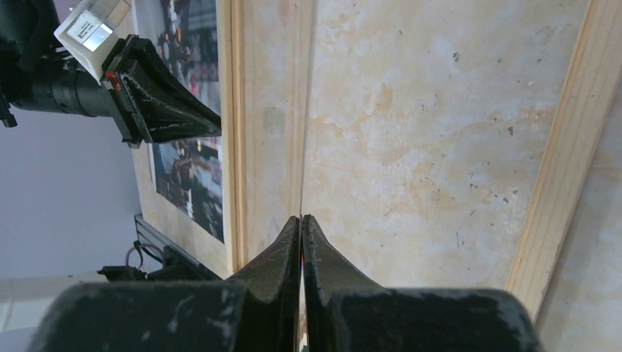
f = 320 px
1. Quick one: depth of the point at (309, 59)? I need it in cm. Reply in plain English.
Relative to the camera, the point at (309, 59) sits at a depth of 28.6 cm.
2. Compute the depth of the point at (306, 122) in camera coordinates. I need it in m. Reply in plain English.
The distance between the lens and the point at (306, 122) is 0.304 m.
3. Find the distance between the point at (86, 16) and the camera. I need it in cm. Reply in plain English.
The distance between the lens and the point at (86, 16) is 25.7 cm.
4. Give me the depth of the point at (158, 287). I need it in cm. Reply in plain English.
From the lens, the point at (158, 287) is about 3.4 cm away.
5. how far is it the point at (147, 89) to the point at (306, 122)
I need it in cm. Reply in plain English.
The segment joining the point at (147, 89) and the point at (306, 122) has a length of 16.5 cm.
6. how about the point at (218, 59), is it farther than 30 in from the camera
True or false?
False
